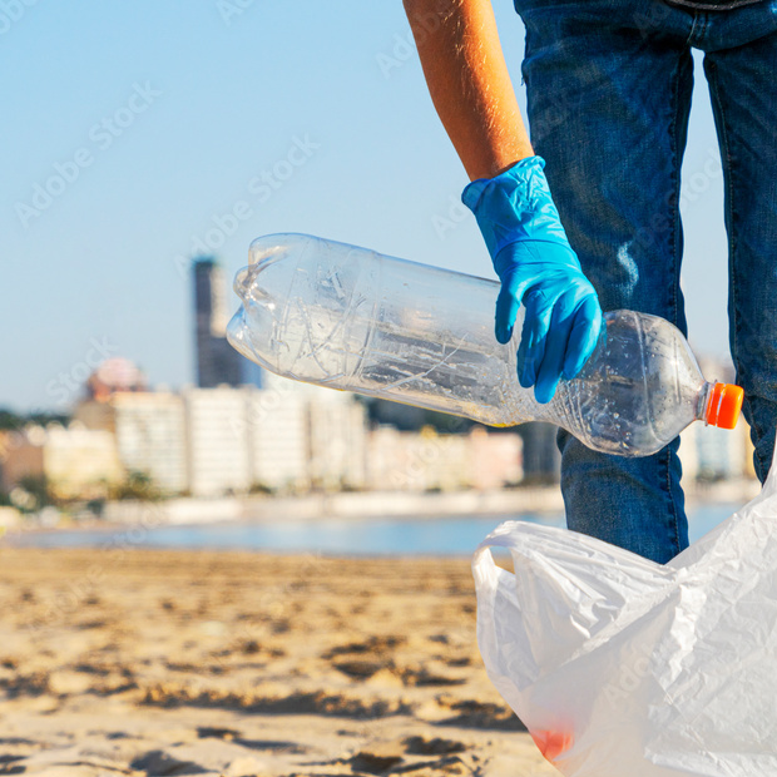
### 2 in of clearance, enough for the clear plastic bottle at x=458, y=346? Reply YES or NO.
NO

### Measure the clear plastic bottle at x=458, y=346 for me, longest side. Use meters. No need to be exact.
Approximately 0.38 m

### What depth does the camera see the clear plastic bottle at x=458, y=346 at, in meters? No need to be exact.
Approximately 1.17 m

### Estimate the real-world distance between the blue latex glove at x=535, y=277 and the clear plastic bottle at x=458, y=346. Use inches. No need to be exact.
Approximately 9 in

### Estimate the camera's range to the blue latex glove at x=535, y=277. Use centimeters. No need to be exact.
Approximately 94 cm

